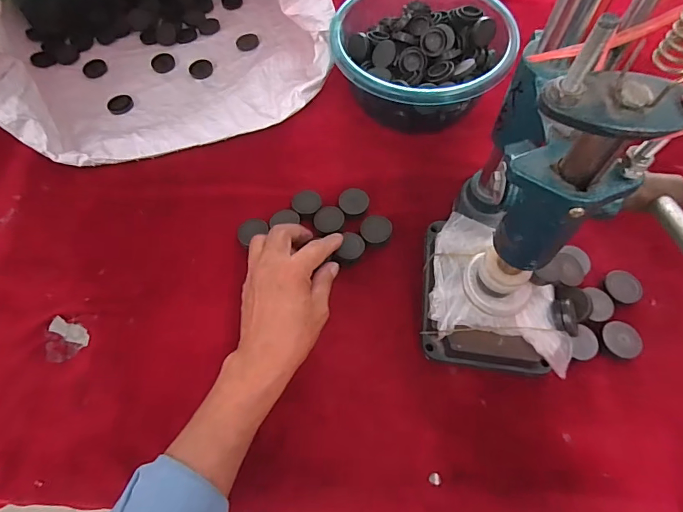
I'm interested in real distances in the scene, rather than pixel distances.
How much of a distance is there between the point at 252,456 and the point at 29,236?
0.363 m

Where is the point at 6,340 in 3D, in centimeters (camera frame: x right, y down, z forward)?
(-34.1, 8.5, 43.0)

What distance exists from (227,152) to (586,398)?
0.451 meters

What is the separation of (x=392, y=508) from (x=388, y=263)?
21.4cm

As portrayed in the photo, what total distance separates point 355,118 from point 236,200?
0.597 feet

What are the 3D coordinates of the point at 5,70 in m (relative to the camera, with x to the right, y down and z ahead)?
(-0.374, -0.206, 0.447)

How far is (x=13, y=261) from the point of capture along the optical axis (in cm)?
47.3

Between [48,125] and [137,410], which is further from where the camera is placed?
[48,125]

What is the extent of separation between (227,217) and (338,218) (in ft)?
0.405

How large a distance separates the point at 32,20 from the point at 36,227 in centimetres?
39.4

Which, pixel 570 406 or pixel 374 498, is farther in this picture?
pixel 570 406

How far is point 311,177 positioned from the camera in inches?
19.76

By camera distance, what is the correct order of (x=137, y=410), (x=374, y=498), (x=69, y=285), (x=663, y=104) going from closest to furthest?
(x=663, y=104) → (x=374, y=498) → (x=137, y=410) → (x=69, y=285)

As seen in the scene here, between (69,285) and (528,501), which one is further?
(69,285)

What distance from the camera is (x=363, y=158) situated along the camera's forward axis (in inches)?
20.18

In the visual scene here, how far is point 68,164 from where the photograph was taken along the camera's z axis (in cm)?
49.7

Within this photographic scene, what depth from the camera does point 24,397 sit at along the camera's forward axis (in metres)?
0.400

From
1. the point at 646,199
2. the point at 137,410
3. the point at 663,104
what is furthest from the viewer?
the point at 137,410

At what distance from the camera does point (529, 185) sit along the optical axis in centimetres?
24.9

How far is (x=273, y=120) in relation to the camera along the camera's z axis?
0.536 m

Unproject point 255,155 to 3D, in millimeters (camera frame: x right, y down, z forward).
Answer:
(-107, -125, 515)

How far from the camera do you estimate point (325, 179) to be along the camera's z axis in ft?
1.646

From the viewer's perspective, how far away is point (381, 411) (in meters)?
0.386
